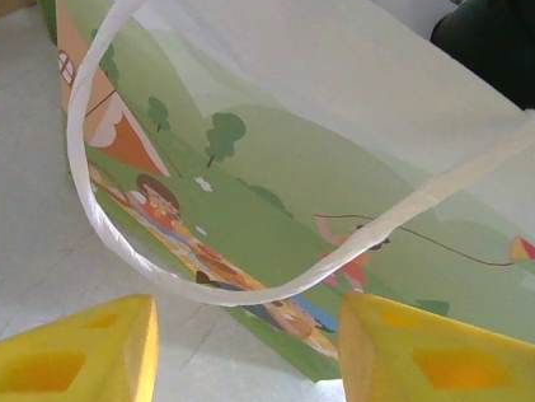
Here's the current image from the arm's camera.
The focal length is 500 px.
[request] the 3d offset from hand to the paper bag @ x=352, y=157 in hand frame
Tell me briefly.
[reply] 0.027 m right, 0.011 m up and 0.043 m forward, gripper frame.
